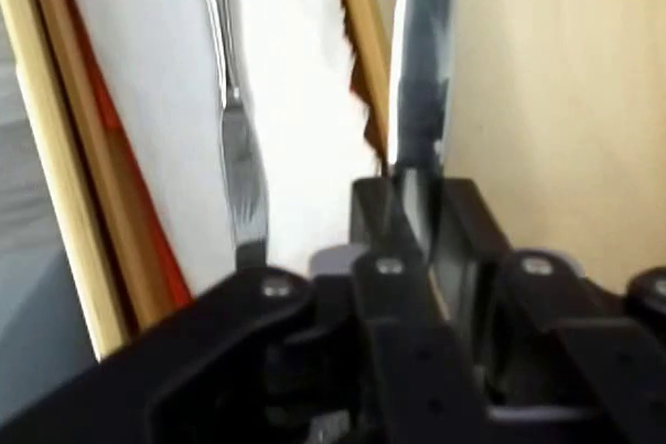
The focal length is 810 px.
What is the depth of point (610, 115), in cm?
47.5
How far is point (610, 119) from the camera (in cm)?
47.6
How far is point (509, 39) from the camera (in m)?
0.463
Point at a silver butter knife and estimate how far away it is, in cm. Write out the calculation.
Pixel: (422, 40)
Edges: (388, 86), (449, 91)
Span in the image = sqrt((449 - 388)^2 + (91 - 86)^2) = 61 px
Actual span ≈ 1.2 cm
Depth = focal length * actual span / span in the image = 810 * 1.2 / 61 = 15.9 cm
